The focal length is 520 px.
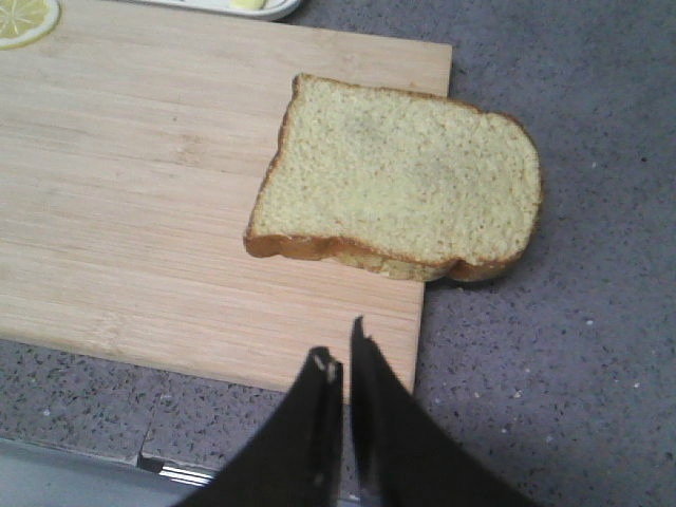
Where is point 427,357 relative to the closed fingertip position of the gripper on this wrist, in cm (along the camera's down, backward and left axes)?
(2.5, -14.0, -4.3)

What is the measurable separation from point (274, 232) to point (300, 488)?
18.8 cm

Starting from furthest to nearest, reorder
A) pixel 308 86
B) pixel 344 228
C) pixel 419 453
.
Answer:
pixel 308 86, pixel 344 228, pixel 419 453

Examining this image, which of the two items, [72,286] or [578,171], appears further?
[578,171]

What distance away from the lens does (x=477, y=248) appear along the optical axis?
249 mm

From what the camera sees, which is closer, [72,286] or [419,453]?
[419,453]

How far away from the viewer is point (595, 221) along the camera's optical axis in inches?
11.67

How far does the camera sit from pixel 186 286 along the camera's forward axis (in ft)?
0.844

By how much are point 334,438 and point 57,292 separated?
209mm

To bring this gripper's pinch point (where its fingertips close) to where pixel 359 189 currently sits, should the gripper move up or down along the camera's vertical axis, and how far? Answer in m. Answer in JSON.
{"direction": "up", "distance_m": 0.058}

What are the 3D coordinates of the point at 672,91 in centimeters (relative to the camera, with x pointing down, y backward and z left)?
(-10.0, -34.8, -22.4)

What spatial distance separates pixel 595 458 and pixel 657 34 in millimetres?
308

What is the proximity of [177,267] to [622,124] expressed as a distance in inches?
11.22

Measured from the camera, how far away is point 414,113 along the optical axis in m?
0.291

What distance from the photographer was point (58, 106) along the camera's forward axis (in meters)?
0.315

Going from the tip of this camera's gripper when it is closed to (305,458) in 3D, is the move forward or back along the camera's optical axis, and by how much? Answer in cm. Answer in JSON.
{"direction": "back", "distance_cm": 3.9}

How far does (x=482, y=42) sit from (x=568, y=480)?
283 millimetres

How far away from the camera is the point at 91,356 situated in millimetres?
253

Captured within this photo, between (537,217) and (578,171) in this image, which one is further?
(578,171)

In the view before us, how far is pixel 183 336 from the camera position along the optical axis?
0.244 metres

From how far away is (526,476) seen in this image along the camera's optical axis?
23.0cm

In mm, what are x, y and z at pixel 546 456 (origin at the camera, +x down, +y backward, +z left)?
(96, -234, -94)

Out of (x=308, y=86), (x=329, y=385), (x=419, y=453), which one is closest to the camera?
(x=419, y=453)

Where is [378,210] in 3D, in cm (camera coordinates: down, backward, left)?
(-1.5, -26.0, -2.2)

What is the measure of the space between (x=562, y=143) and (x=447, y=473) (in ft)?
0.989

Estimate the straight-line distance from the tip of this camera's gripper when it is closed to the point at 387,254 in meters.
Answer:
0.134

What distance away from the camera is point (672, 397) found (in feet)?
0.812
